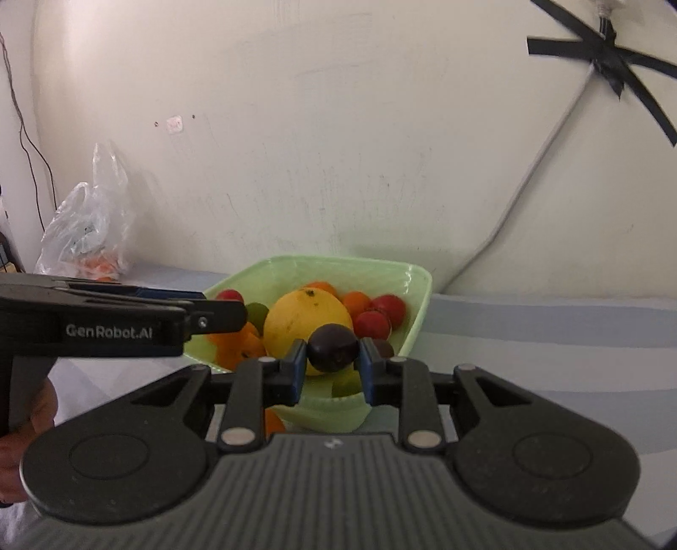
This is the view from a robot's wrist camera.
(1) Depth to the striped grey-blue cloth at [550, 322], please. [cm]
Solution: 23.0 centimetres
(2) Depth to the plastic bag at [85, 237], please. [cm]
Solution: 37.7 centimetres
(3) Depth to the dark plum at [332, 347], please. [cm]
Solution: 13.2 centimetres
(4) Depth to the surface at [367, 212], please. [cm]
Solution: 30.9 centimetres
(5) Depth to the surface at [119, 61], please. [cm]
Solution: 31.2 centimetres
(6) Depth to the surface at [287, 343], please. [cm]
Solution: 19.1 centimetres
